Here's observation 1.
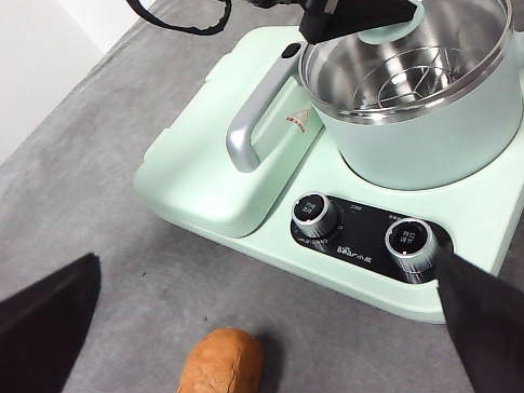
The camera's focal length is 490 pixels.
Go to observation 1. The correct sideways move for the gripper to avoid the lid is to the left.
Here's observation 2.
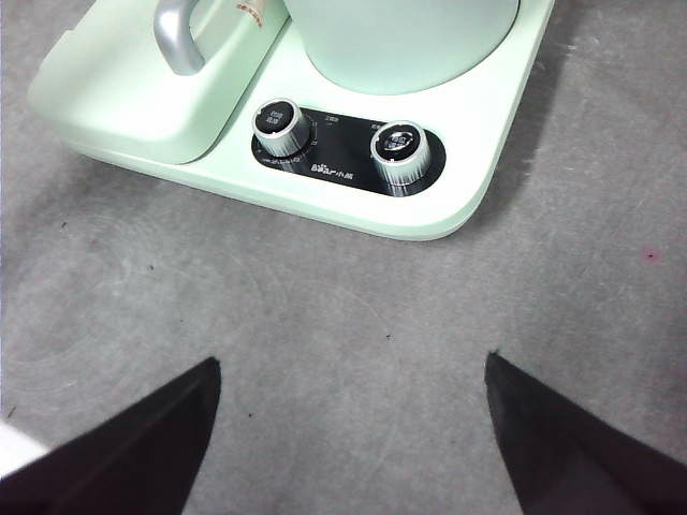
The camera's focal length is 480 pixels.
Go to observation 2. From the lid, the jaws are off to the right as seen in the photo.
